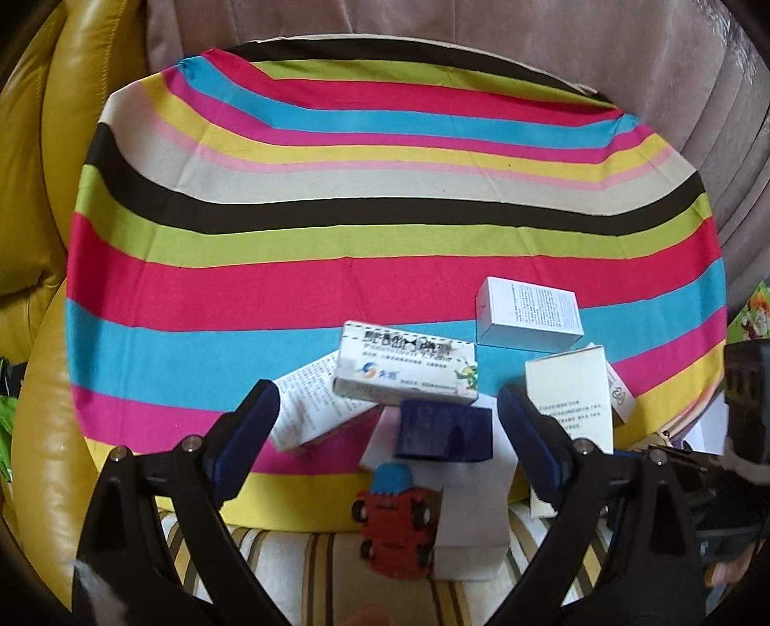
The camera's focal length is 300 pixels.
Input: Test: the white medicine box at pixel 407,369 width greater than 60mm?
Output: No
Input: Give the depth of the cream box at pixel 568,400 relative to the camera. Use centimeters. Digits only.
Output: 13.5
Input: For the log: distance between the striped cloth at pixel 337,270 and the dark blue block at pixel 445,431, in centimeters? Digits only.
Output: 16.1
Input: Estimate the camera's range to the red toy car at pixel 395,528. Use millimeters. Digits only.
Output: 110
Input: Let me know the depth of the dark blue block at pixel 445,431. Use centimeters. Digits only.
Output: 13.2
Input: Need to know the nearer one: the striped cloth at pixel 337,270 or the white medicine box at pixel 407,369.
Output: white medicine box
